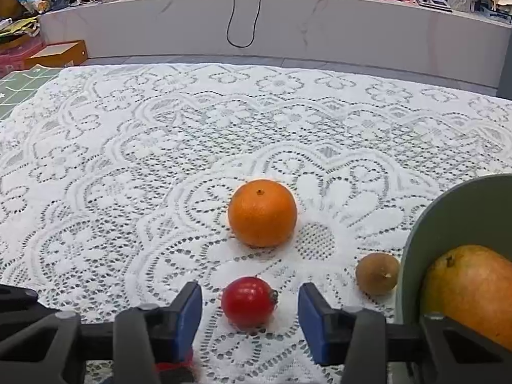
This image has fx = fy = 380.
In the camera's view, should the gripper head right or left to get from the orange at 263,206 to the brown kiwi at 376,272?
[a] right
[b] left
a

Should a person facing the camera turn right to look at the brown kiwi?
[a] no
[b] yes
a

